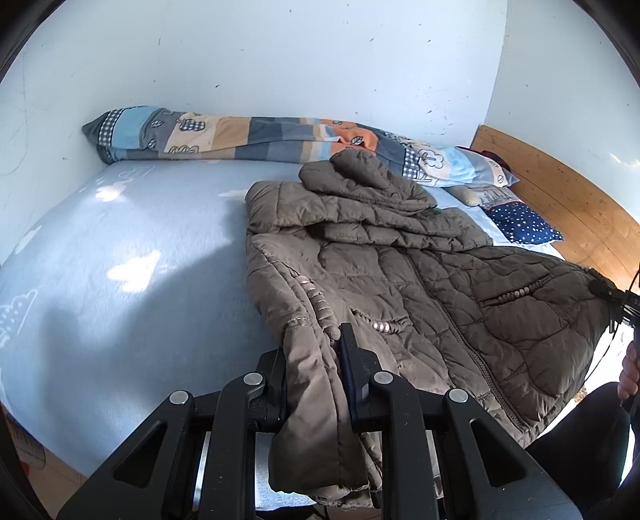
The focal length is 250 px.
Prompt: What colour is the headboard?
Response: Light wood brown

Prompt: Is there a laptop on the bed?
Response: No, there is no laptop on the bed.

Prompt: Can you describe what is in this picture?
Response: Black gripper jaws reach toward a quilted hooded jacket spread on a bed, with a patchwork bedding roll along the wall and pillows near the headboard.

Prompt: Where along the depth axis is the point at 462,119, counting from the camera? Use a full sentence.
Response: The point at 462,119 has a depth from the camera of 117.9 centimetres.

